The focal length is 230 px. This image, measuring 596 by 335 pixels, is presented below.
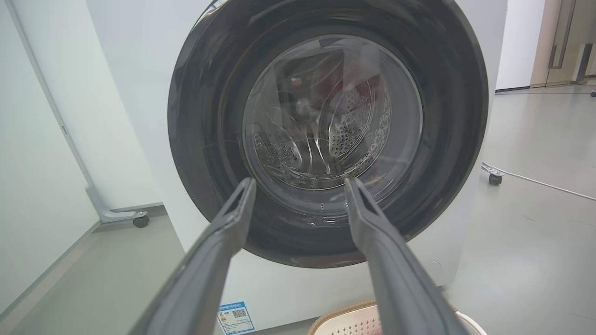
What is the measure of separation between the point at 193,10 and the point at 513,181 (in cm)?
144.7

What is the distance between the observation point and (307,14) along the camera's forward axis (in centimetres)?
28.8

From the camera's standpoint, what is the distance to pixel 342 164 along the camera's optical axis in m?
0.459

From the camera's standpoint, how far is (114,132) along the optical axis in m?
0.922

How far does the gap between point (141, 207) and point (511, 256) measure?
1.567 m

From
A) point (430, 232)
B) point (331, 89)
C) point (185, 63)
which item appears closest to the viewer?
point (185, 63)

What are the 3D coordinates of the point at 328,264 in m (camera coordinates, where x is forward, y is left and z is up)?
(0.447, -0.059, -0.172)

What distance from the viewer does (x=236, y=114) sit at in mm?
346

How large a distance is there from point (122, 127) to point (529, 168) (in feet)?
6.477

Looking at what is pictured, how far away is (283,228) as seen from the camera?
0.430 metres

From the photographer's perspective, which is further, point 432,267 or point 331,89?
point 432,267

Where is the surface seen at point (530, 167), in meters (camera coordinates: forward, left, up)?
(1.161, -1.247, 0.053)

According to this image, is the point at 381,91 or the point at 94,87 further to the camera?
the point at 94,87

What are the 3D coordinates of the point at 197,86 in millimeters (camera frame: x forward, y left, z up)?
(302, 136, 123)

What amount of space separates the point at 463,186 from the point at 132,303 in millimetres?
972

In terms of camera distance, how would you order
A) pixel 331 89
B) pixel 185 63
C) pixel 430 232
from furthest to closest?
pixel 430 232 → pixel 331 89 → pixel 185 63

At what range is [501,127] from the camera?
1.761 metres

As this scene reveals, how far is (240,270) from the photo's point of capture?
0.477 meters

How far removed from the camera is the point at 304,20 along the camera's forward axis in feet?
0.963

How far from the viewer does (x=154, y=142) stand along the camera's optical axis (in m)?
0.346

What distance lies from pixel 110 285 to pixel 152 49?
2.781 ft

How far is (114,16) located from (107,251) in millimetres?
998

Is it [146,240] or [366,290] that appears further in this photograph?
[146,240]
